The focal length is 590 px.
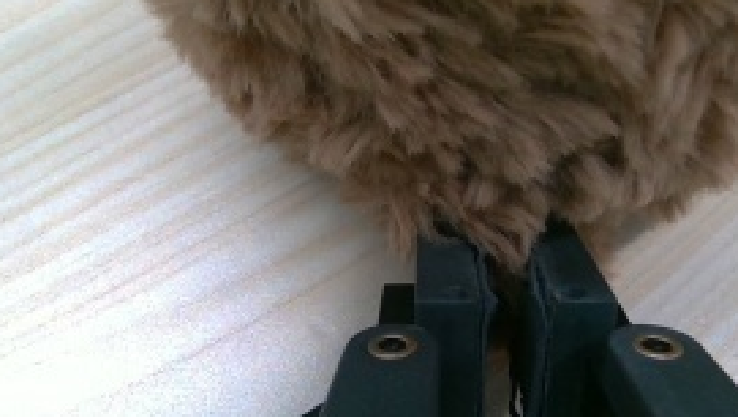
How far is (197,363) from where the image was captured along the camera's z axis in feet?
0.368

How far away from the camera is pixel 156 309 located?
11.9 cm

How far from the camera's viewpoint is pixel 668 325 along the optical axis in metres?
0.108

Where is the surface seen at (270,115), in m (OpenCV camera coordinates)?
(-0.013, -0.013, 0.085)

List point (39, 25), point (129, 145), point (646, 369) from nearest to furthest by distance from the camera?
point (646, 369)
point (129, 145)
point (39, 25)

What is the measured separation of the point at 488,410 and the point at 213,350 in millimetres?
53

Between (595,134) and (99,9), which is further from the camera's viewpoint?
(99,9)

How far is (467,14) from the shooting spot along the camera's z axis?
0.071 metres

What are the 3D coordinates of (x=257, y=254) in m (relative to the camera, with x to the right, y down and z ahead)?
(-0.022, 0.010, 0.124)

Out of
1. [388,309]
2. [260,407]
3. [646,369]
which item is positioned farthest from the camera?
[260,407]

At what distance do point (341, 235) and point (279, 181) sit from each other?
20mm

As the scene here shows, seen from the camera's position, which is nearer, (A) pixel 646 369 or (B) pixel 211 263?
(A) pixel 646 369

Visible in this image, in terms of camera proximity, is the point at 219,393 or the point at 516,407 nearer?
the point at 516,407

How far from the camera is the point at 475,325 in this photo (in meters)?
0.074

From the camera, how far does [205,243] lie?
126mm

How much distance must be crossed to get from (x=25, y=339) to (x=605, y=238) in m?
0.111

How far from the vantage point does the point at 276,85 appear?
8.3 centimetres

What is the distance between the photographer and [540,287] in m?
0.078

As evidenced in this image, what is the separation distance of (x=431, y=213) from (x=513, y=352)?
0.081ft

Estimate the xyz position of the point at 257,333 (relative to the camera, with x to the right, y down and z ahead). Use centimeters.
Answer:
(-2.1, 2.4, 11.5)

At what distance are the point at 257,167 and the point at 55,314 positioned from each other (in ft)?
0.160

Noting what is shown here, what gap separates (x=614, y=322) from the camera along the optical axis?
7.1cm

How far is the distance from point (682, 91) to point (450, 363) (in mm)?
48
